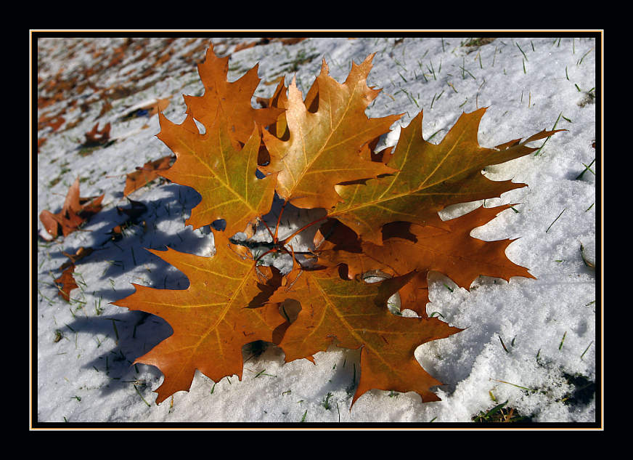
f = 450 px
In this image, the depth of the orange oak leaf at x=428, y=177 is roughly 30.6cm.
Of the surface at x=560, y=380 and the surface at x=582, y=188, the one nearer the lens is the surface at x=560, y=380.
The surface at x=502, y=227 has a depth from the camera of 34.2cm.
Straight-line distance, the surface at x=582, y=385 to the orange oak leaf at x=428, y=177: 15.8cm.
